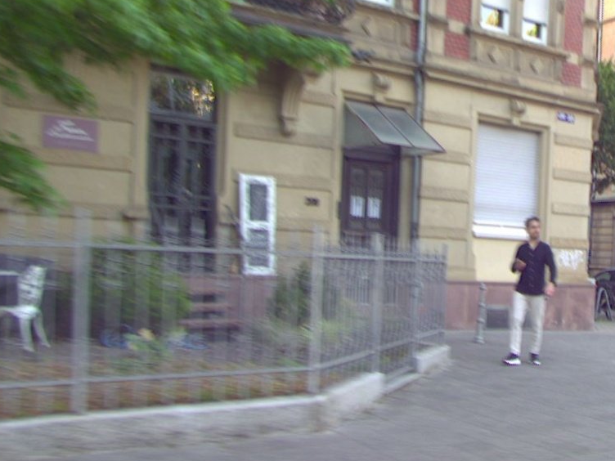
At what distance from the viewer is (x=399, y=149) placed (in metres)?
13.6

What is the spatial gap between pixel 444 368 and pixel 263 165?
15.6 ft

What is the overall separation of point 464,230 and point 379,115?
252cm

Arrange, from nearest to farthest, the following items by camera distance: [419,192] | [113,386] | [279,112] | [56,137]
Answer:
[113,386]
[56,137]
[279,112]
[419,192]

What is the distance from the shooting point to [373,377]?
6.97m

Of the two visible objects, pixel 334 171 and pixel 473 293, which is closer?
pixel 334 171

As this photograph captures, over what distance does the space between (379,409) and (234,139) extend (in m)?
6.31

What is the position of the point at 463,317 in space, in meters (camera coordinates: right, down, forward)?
(2.66, 1.43, 13.60)

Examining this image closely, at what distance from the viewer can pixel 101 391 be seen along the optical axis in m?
5.74

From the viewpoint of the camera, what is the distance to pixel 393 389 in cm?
745

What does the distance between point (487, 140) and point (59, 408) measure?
10.6 m

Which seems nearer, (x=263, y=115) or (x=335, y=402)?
(x=335, y=402)

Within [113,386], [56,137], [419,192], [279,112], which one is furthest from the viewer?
[419,192]

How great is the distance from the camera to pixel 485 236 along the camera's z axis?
1421 cm

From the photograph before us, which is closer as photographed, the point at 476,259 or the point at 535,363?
the point at 535,363

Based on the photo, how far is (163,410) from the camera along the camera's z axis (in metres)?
5.39

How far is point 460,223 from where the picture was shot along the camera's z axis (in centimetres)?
1373

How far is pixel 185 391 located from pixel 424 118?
8669 millimetres

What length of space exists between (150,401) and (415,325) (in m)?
3.74

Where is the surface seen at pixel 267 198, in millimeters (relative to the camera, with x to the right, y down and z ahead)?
(-549, -445, 12271)

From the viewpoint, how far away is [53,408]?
5.31 meters

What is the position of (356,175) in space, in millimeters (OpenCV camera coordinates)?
(826, -859, 13304)

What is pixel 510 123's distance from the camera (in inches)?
576
